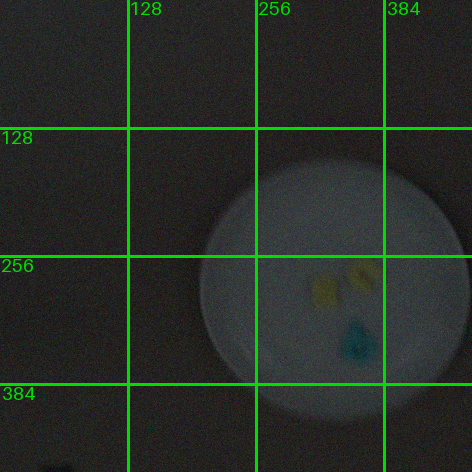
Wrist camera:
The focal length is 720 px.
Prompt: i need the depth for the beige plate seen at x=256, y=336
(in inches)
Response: 22.0

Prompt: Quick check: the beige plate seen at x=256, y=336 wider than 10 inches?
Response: no

